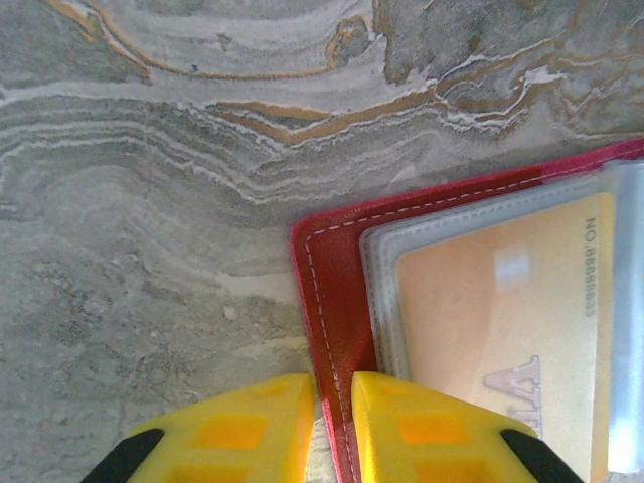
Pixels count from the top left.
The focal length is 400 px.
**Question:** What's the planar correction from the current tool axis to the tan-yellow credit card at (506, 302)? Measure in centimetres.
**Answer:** Right by 4.0 cm and up by 2.1 cm

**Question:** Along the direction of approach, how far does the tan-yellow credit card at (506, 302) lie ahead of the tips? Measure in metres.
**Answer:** 0.007 m

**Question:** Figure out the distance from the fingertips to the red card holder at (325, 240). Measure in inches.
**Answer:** 1.5 in

